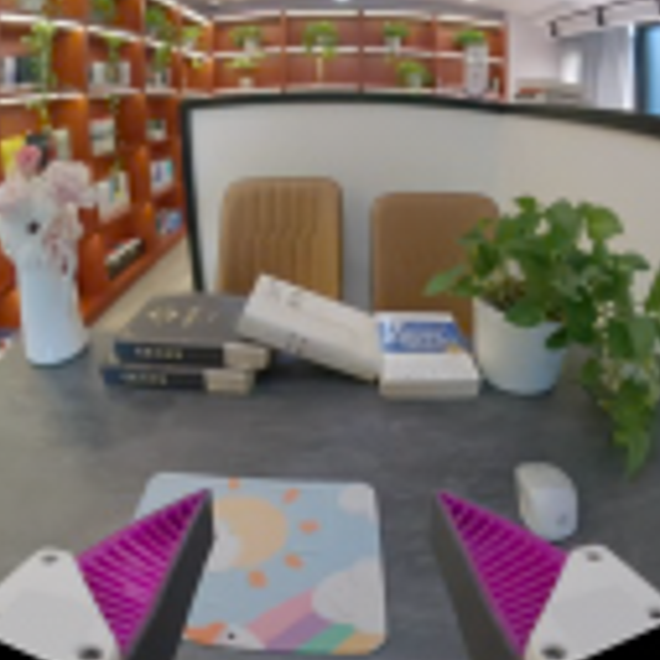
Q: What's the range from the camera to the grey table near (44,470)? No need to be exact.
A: about 465 mm
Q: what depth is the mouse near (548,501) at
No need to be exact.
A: about 398 mm
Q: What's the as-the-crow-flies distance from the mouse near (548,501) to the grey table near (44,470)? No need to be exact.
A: about 579 mm
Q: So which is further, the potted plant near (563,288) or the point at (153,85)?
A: the point at (153,85)
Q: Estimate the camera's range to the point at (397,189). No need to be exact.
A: about 1532 mm
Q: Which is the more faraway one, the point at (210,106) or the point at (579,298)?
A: the point at (210,106)
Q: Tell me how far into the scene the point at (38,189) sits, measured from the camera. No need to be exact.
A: about 549 mm
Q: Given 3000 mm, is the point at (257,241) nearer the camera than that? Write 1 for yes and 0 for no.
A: 1
